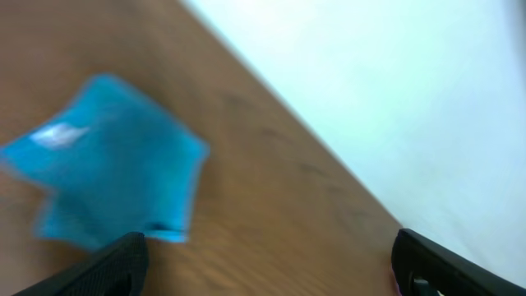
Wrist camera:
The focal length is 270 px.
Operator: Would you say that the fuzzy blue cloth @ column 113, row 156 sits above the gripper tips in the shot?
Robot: Yes.
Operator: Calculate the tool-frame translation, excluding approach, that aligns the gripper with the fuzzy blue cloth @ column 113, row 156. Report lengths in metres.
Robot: Left: 0.165 m / down: 0.063 m.
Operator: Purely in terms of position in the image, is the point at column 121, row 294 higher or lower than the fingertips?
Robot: Lower.
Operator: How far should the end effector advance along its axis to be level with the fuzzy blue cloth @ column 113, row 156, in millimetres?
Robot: 185 mm.
